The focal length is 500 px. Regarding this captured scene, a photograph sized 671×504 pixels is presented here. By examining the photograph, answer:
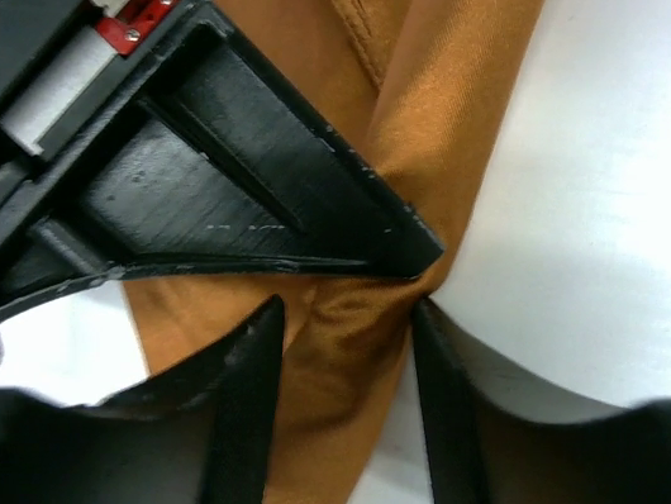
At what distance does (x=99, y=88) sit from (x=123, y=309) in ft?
0.465

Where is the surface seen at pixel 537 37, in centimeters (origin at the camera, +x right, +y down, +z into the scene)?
(5.8, -6.1, 13.8)

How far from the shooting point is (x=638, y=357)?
0.406 feet

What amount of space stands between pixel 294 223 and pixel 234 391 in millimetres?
47

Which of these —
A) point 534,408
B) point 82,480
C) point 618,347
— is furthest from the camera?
point 618,347

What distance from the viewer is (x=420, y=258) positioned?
5.13 inches

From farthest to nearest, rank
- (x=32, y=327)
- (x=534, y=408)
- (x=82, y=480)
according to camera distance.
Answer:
(x=32, y=327) → (x=534, y=408) → (x=82, y=480)

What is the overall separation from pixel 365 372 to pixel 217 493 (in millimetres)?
74

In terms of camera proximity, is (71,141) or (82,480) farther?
(71,141)

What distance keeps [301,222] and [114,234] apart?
4.5 cm

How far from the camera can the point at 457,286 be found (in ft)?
0.485

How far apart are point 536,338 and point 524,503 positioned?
0.084 metres

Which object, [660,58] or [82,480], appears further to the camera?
[660,58]

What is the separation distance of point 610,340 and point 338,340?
73 millimetres

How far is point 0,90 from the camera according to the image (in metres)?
0.096

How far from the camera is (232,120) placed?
114 millimetres

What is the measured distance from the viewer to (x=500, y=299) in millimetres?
142

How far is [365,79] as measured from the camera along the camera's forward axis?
162 mm

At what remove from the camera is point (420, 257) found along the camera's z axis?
0.130m

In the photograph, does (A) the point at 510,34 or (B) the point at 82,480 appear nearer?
(B) the point at 82,480

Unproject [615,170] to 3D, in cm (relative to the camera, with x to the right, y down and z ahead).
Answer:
(7.4, -2.2, 12.7)

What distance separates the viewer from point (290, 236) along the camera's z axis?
0.410 feet

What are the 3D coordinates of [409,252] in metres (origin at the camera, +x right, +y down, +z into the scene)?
(0.019, 0.000, 0.129)
